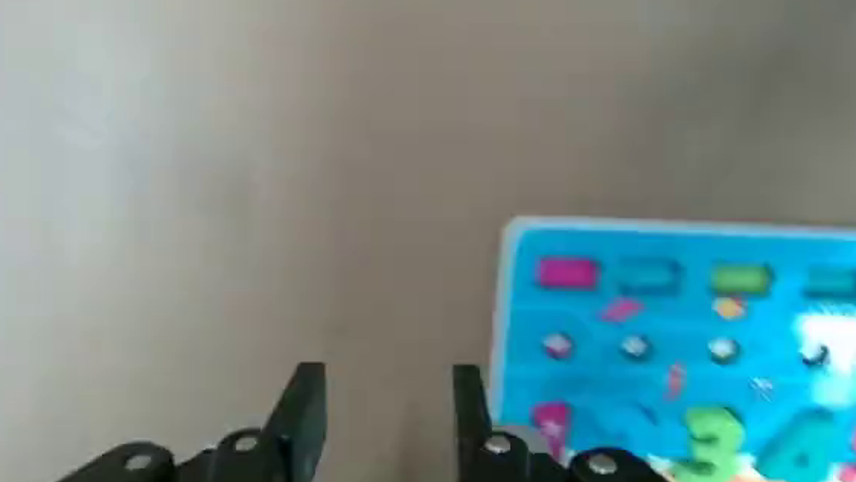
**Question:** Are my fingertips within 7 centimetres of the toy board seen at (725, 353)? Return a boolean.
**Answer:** false

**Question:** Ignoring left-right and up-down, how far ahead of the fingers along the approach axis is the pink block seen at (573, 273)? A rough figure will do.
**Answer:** 9 centimetres

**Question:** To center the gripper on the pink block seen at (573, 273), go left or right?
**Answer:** right

